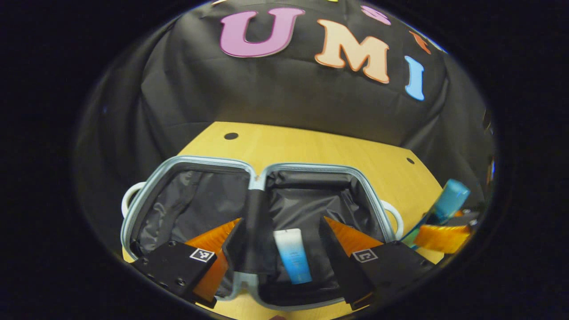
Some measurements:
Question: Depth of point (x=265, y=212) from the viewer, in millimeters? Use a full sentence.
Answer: The estimated depth of point (x=265, y=212) from the camera is 213 millimeters.

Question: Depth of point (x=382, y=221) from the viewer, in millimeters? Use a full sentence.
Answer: The estimated depth of point (x=382, y=221) from the camera is 191 millimeters.

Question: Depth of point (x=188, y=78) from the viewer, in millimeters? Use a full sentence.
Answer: The estimated depth of point (x=188, y=78) from the camera is 391 millimeters.

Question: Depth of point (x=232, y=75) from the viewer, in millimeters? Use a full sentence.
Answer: The estimated depth of point (x=232, y=75) from the camera is 419 millimeters.

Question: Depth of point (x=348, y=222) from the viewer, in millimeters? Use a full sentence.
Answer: The estimated depth of point (x=348, y=222) from the camera is 253 millimeters.

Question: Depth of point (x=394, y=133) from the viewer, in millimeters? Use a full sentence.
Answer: The estimated depth of point (x=394, y=133) from the camera is 566 millimeters.

